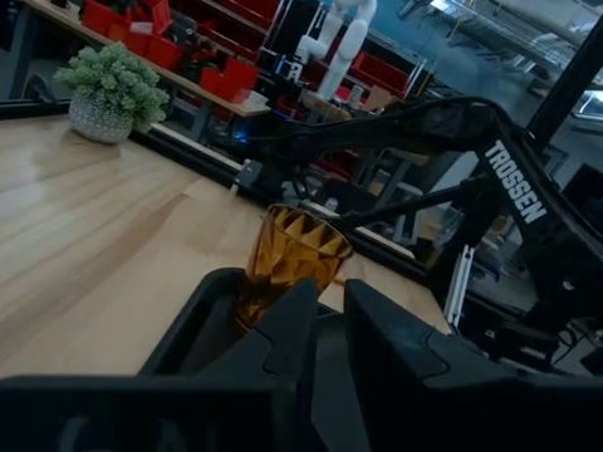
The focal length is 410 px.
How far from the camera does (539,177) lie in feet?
1.253

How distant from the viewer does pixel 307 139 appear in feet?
2.119

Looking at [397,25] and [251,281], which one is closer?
[251,281]

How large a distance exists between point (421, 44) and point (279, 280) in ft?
17.686

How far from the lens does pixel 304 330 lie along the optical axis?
0.244 feet

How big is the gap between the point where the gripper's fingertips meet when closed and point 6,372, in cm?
24.4

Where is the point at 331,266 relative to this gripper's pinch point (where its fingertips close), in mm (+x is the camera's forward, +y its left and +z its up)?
(270, -19, -18)

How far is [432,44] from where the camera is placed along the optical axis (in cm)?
499.0

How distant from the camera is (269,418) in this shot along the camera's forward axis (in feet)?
0.123

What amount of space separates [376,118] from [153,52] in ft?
7.615

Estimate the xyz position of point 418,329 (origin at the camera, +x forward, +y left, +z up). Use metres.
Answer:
(0.075, -0.022, -0.019)

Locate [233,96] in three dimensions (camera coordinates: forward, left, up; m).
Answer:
(2.375, 0.399, 0.759)

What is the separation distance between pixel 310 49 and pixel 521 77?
3474mm

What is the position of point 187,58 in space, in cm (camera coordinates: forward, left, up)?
(244.2, 68.4, 101.1)

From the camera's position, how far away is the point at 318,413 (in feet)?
1.088

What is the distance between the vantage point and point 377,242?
861 millimetres

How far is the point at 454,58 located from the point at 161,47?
3.861 metres

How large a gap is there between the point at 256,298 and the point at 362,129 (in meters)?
0.281

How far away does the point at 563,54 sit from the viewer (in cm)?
450.5

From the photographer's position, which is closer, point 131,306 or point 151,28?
point 131,306

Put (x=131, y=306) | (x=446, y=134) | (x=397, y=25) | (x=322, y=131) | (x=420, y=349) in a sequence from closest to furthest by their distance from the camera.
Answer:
1. (x=420, y=349)
2. (x=131, y=306)
3. (x=446, y=134)
4. (x=322, y=131)
5. (x=397, y=25)

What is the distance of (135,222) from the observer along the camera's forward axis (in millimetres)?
497

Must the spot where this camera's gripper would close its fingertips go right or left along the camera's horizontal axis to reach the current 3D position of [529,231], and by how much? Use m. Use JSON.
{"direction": "right", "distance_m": 0.196}

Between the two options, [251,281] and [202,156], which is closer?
[251,281]

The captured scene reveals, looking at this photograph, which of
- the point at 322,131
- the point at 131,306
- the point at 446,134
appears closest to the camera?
the point at 131,306

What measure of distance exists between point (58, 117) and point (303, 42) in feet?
7.203

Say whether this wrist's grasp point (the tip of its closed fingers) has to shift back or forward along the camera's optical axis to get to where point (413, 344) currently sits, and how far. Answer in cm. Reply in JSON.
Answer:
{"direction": "back", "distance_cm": 4.1}
